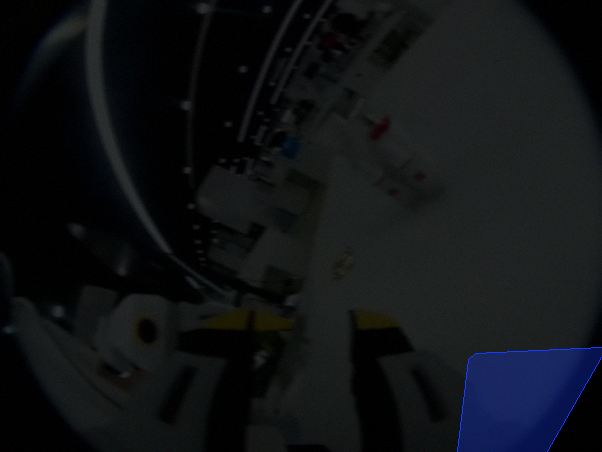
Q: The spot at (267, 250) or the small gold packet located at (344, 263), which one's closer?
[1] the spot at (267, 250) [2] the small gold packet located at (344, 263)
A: 2
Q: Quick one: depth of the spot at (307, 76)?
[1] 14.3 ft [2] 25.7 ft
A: 1
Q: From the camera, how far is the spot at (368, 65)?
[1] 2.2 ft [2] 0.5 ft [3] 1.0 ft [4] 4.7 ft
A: 4
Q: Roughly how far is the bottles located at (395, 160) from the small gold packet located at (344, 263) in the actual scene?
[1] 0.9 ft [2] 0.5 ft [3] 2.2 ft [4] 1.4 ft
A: 1
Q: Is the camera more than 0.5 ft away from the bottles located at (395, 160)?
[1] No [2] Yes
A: 2
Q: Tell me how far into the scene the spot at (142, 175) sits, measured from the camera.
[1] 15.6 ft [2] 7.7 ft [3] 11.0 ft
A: 2
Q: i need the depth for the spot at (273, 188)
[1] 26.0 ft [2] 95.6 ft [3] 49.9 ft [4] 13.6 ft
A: 4
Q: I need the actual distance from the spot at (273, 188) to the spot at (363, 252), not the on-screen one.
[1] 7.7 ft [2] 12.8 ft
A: 2
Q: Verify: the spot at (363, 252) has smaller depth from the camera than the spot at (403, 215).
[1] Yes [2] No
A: 2
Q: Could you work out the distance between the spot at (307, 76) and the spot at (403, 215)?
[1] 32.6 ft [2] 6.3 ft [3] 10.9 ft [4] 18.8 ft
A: 4
